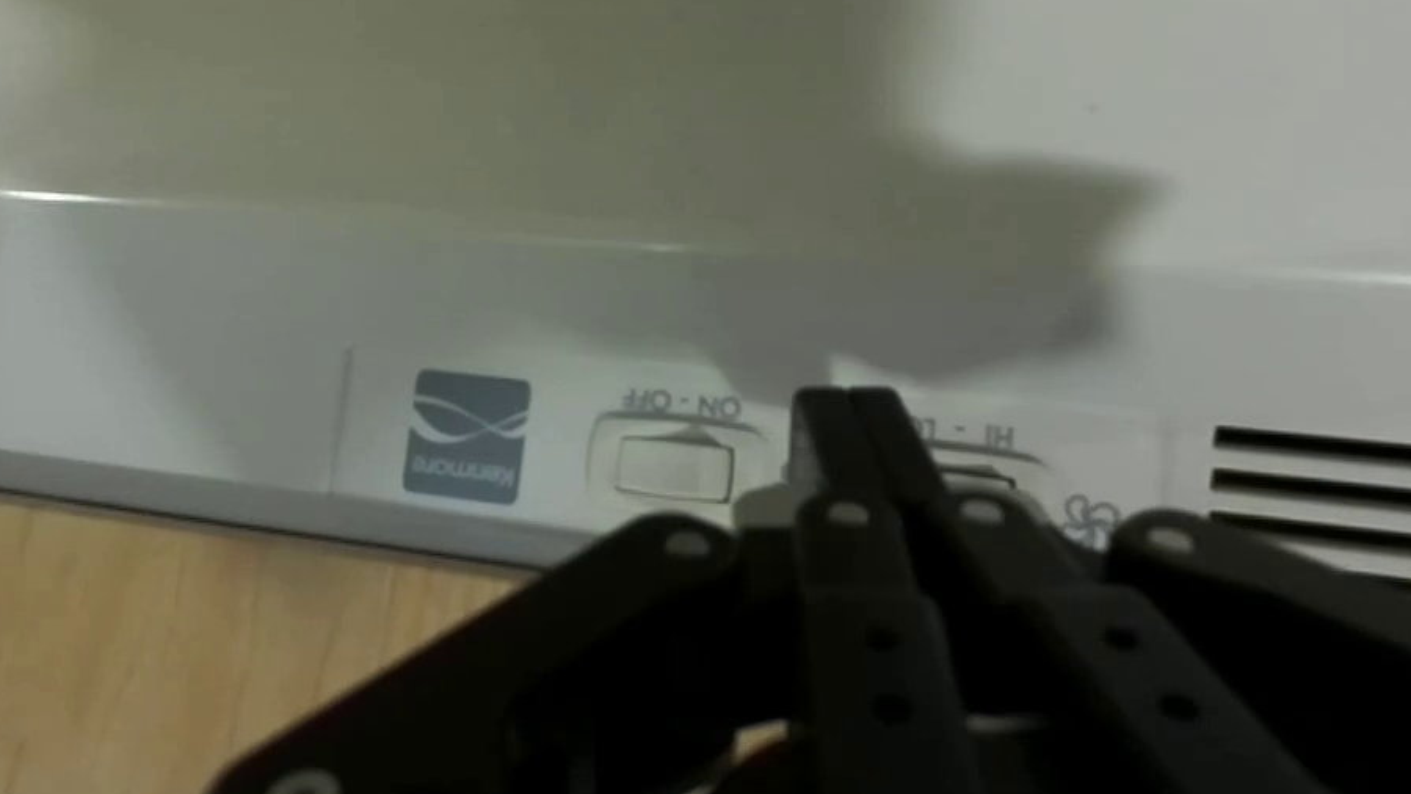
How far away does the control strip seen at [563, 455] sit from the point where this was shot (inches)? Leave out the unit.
8.1
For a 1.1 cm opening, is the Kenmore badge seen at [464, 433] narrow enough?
No
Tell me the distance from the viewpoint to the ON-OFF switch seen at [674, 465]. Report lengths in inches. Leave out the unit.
7.9
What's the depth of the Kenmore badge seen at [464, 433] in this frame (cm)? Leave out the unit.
21.1
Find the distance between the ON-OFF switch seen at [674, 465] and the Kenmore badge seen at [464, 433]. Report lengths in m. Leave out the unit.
0.040
